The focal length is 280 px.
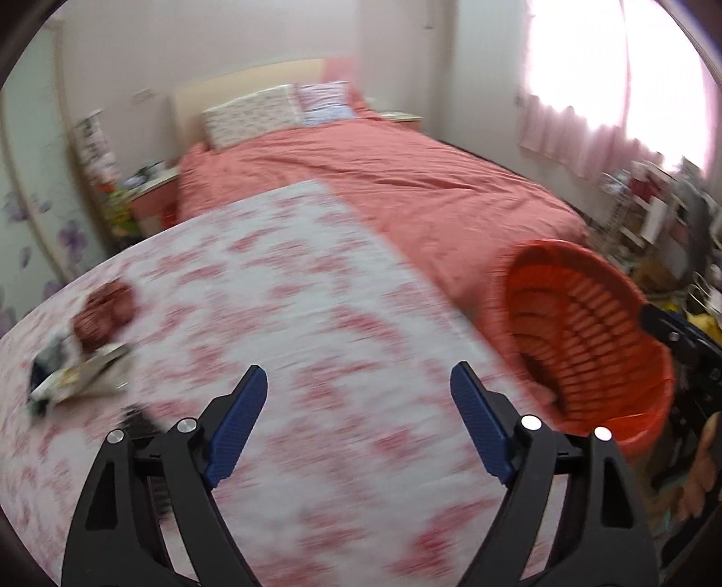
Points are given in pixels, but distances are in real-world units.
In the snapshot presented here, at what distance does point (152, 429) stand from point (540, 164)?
282.8 centimetres

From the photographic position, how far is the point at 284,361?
0.20 meters

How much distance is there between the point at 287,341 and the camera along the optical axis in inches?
8.38

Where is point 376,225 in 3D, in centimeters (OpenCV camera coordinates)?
(4.8, -20.3, 79.0)

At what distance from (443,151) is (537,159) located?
140.7 cm

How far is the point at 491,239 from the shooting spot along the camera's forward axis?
0.72 m

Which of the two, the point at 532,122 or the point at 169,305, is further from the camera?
the point at 532,122

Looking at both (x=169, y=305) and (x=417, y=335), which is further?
(x=169, y=305)

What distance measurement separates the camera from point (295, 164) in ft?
4.04

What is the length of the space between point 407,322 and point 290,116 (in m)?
2.02

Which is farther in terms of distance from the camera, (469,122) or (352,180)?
(469,122)

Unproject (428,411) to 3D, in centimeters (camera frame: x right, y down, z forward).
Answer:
(4.6, 7.8, 17.1)

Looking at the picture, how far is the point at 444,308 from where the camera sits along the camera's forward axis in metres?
0.23

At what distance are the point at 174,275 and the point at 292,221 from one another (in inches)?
6.35

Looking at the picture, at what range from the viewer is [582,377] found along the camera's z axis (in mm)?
323

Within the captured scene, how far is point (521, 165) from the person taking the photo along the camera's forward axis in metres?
2.10

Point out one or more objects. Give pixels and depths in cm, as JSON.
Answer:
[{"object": "desk", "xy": [280, 316], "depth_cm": 23.1}]

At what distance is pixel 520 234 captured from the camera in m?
0.75
